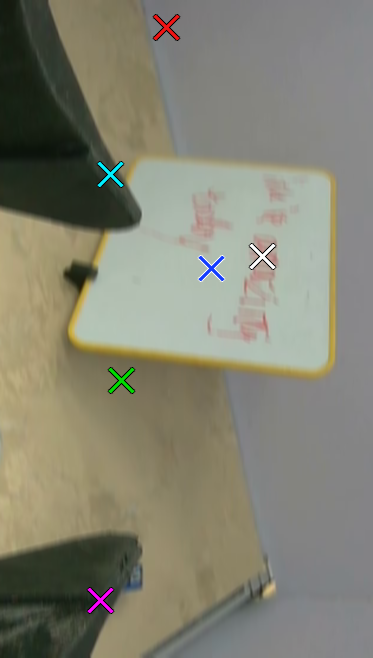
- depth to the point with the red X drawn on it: 0.953 m
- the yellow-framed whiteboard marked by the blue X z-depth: 0.604 m
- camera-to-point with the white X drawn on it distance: 0.617 m
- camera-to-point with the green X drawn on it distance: 0.625 m
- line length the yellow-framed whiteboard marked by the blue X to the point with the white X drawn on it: 0.063 m
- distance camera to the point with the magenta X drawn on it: 0.100 m
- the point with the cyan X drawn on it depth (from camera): 0.120 m
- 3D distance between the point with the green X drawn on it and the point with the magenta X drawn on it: 0.529 m
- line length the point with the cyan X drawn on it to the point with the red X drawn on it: 0.965 m
